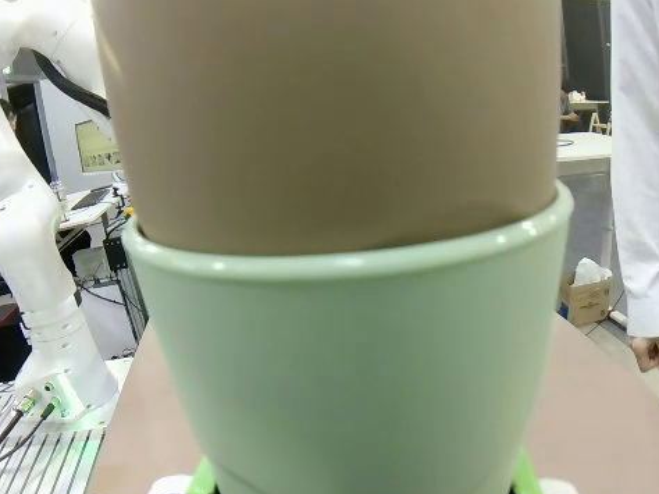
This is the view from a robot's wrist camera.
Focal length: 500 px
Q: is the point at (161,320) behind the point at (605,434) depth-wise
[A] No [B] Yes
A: A
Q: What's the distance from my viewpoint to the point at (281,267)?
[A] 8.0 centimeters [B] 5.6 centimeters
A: B
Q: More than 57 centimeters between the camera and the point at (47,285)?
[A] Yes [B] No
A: A
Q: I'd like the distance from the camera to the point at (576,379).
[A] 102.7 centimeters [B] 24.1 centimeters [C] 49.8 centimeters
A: C
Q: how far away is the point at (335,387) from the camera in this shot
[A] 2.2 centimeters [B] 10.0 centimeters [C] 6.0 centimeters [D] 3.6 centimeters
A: C
